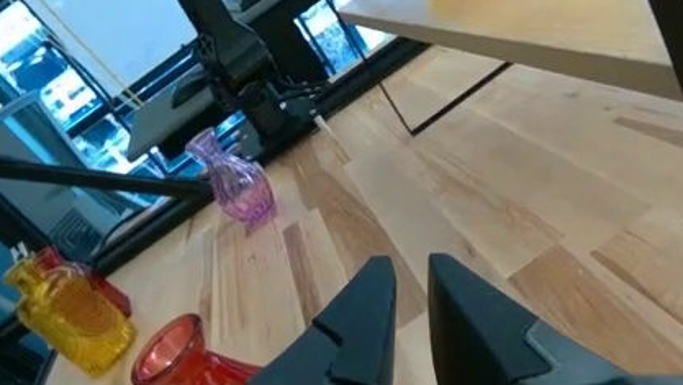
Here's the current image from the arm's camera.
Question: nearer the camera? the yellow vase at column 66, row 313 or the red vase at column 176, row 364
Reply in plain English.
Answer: Between the yellow vase at column 66, row 313 and the red vase at column 176, row 364, the one more in the foreground is the red vase.

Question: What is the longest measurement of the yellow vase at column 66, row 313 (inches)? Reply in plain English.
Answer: The physical length of the yellow vase at column 66, row 313 comes to roughly 5.2 inches.

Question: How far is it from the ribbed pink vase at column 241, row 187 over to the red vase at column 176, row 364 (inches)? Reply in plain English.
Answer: The segment joining the ribbed pink vase at column 241, row 187 and the red vase at column 176, row 364 has a length of 13.5 inches.

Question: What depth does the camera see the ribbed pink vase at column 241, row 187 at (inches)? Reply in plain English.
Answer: From where the picture was taken, the ribbed pink vase at column 241, row 187 is about 22.9 inches away.

